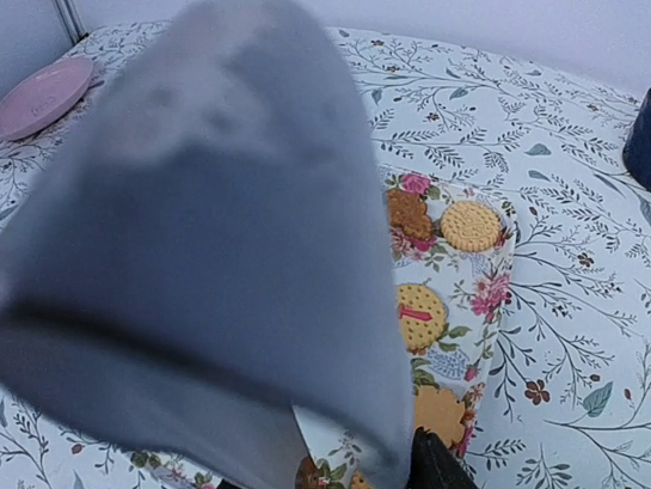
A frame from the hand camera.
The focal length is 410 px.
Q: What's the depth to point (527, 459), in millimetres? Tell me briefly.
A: The range from the camera to point (527, 459) is 211 millimetres.
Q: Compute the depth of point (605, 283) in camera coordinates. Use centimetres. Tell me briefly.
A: From where the picture was taken, point (605, 283) is about 27.5 centimetres away.
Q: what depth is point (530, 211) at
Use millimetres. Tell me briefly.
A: The distance from the camera to point (530, 211) is 324 millimetres.
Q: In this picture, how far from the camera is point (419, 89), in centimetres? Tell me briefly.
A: In this image, the depth of point (419, 89) is roughly 43.6 centimetres.
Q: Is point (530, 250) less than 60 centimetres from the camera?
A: Yep
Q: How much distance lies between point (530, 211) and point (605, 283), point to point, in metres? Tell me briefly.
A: The estimated distance from point (605, 283) to point (530, 211) is 0.091 metres.
